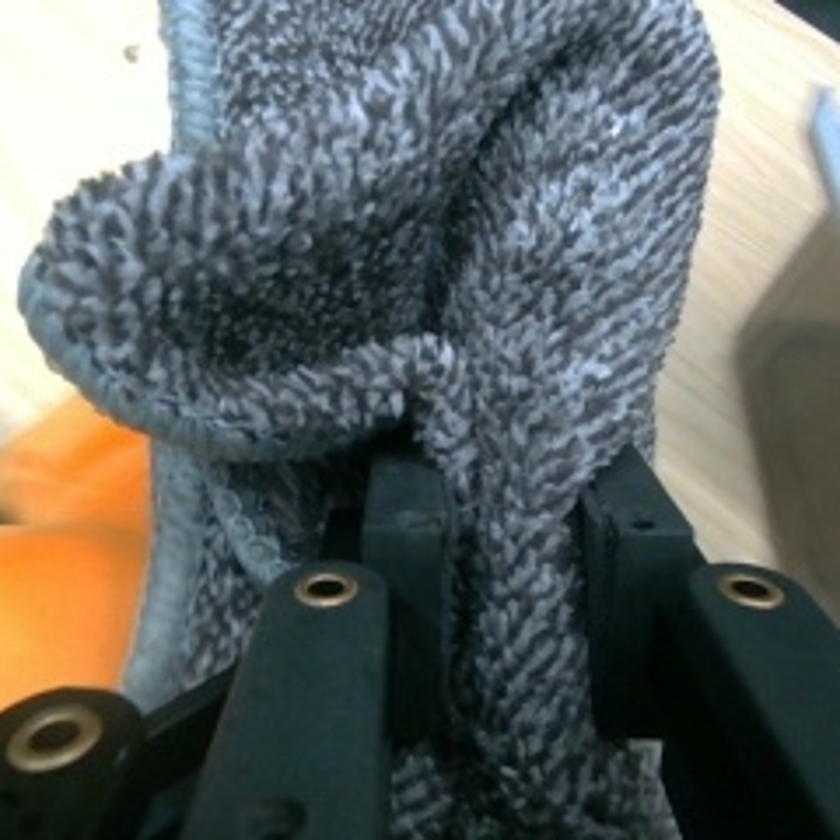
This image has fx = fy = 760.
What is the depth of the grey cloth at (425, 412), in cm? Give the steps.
Real size ≈ 6.3 cm
Endpoints: (83, 391), (652, 426)
Size in pixels = √((652 - 83)² + (426 - 391)²) = 570 px
Distance from the camera = focal length · real size / size in pixels = 760 · 6.3 / 570 = 8.4 cm
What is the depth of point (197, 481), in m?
0.092
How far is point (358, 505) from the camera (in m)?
0.092
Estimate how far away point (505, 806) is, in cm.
7.9
